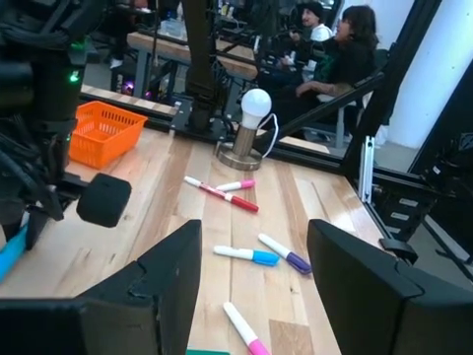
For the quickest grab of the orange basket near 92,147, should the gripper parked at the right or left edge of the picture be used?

left

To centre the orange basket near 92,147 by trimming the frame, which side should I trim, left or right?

right

